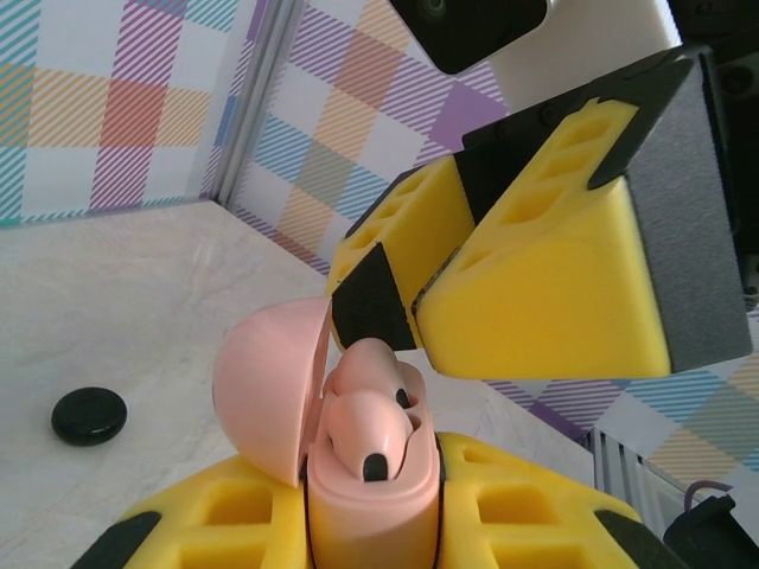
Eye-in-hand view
Checking: how far is the black round disc from my camera right now?
[a] 18 centimetres [b] 34 centimetres [c] 10 centimetres [d] 65 centimetres
[b] 34 centimetres

How much is the width of the seated earbud at (370, 429) (centimetres)? A rough figure will do.
1 centimetre

Tell me the distance between the camera and the domed lid.
[a] 27 centimetres [b] 13 centimetres [c] 7 centimetres [d] 3 centimetres
[c] 7 centimetres

Using depth, how far is the seated earbud at (370, 429) from the black round disc at (90, 415)?
[a] 36 centimetres [b] 7 centimetres [c] 20 centimetres [d] 12 centimetres
[a] 36 centimetres

